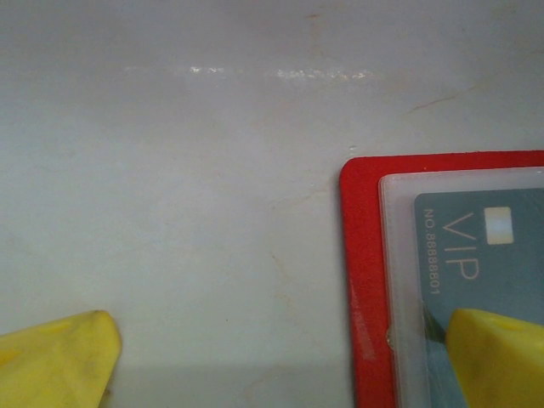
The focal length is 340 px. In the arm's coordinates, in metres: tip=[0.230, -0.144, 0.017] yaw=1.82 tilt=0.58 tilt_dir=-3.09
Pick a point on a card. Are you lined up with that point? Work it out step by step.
Card: at (480, 238)
Spot straight below the gripper: (275, 323)
Gap right in the picture ≈ 0.062 m
Gap up in the picture ≈ 0.024 m
Picture right, in the arm's axes = (cos(yaw), sin(yaw)) = (cos(1.82), sin(1.82)) = (-0.247, 0.969)
Picture up, in the arm's axes = (-sin(yaw), cos(yaw)) = (-0.969, -0.247)
Move = gap right * picture right + gap up * picture up = 0.062 * (-0.247, 0.969) + 0.024 * (-0.969, -0.247) = (-0.039, 0.054) m
New position = tip + move = (0.230, -0.144) + (-0.039, 0.054) = (0.191, -0.090) m
Distance to move = sqrt((-0.039)^2 + 0.054^2) = 0.067 m
Lined up (within 0.02 m)? 0.067 >= 0.02, so no
